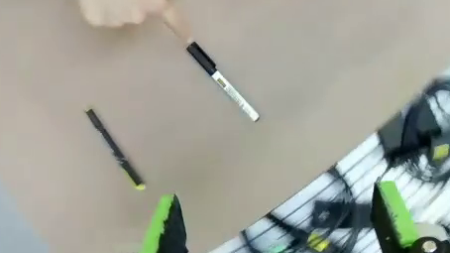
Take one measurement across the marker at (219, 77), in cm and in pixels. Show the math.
Real span: about 13.8 cm
Endpoints: (189, 44), (257, 119)
Apparent span = sqrt((257 - 189)^2 + (119 - 44)^2) = 101 px
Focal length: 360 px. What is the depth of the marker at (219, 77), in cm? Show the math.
Depth = focal length * real span / apparent span = 360 * 13.8 / 101 = 49.2 cm
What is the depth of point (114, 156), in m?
0.46
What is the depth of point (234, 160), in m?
0.49
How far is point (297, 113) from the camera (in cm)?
50.9
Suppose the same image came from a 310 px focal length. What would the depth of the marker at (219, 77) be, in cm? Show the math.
Depth = focal length * real span / apparent span = 310 * 13.8 / 101 = 42.4 cm
